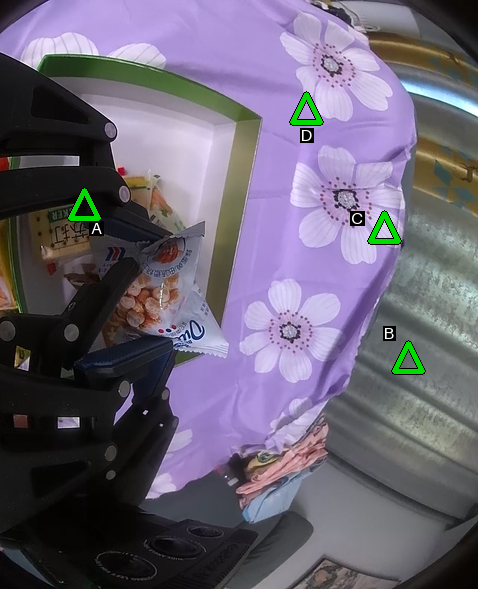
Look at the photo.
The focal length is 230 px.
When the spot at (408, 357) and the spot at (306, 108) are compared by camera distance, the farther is the spot at (408, 357).
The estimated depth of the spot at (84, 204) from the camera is 6 centimetres.
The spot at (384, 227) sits 33 centimetres from the camera.
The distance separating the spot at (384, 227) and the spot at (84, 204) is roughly 44 centimetres.
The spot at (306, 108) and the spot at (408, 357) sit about 93 centimetres from each other.
